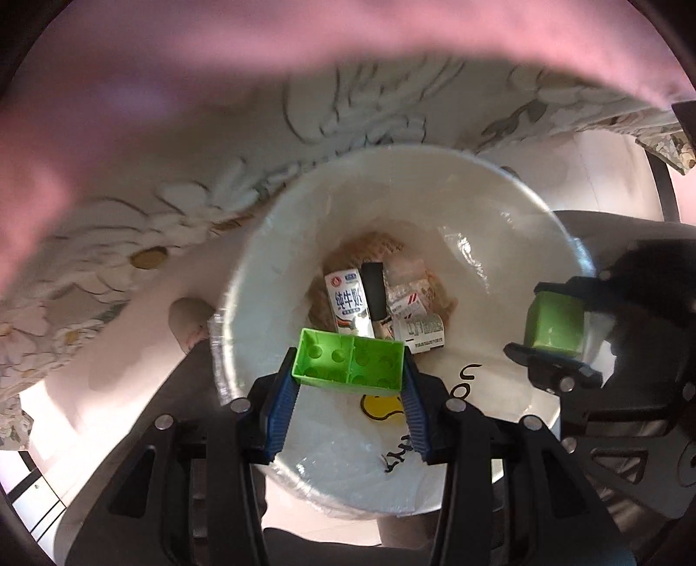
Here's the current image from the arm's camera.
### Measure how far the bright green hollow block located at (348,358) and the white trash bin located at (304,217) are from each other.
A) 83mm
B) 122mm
A)

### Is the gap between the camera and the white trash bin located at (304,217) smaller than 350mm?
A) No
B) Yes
B)

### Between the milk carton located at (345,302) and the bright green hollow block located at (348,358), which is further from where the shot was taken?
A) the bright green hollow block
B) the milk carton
B)

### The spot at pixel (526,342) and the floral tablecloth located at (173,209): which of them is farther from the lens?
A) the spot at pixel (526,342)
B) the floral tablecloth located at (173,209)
A)

